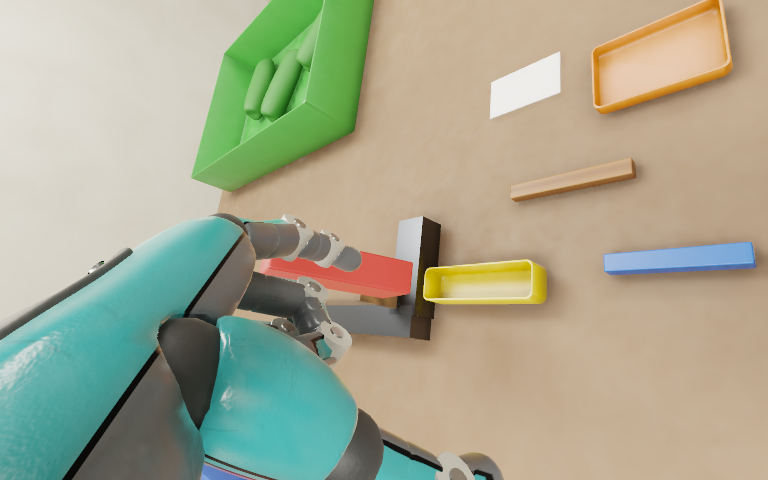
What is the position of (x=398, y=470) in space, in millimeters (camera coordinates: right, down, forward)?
(3, 40, 68)

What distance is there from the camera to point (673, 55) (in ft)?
1.594

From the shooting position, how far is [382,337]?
71.7 centimetres

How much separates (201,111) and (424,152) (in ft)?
7.231

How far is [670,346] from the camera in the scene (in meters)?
0.413

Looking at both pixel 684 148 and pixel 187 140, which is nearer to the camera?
pixel 684 148

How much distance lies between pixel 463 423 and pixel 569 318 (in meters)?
0.213

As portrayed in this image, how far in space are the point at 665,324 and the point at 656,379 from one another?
0.194ft

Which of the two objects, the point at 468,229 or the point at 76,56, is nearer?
the point at 468,229

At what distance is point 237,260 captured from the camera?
73mm

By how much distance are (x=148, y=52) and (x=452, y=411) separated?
8.703 feet

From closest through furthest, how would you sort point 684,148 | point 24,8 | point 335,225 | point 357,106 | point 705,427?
point 705,427 < point 684,148 < point 335,225 < point 357,106 < point 24,8

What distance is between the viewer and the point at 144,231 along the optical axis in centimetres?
217.6

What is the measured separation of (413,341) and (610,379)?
30.2cm

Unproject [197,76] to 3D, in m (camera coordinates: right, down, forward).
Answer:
(-1.188, -1.041, 2.486)

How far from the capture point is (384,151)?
34.14 inches

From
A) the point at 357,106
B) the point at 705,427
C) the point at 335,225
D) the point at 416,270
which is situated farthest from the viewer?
the point at 357,106

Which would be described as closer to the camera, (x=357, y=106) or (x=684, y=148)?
(x=684, y=148)

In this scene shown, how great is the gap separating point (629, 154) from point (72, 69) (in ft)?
8.502

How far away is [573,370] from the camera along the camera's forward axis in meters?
0.473

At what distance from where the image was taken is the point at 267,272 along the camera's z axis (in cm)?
43.4

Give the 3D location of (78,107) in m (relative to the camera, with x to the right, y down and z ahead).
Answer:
(-1.590, -0.690, 2.032)

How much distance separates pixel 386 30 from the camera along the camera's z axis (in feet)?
3.284
